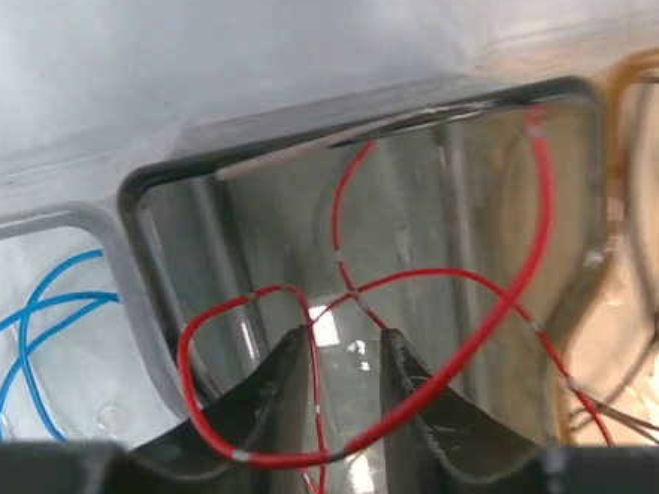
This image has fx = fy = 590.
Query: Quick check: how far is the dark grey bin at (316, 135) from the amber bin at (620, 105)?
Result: The direct distance between the dark grey bin at (316, 135) and the amber bin at (620, 105) works out to 51 mm.
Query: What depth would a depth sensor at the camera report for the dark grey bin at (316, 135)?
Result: In camera coordinates, the dark grey bin at (316, 135) has a depth of 90 mm.
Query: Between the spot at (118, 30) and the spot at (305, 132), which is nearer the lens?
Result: Of the spot at (118, 30) and the spot at (305, 132), the one nearer the lens is the spot at (305, 132).
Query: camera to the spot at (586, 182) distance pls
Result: By my estimate, the spot at (586, 182) is 103 mm from the camera.
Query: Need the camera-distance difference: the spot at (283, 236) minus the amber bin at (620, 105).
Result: The range offset of the spot at (283, 236) beyond the amber bin at (620, 105) is 66 mm.
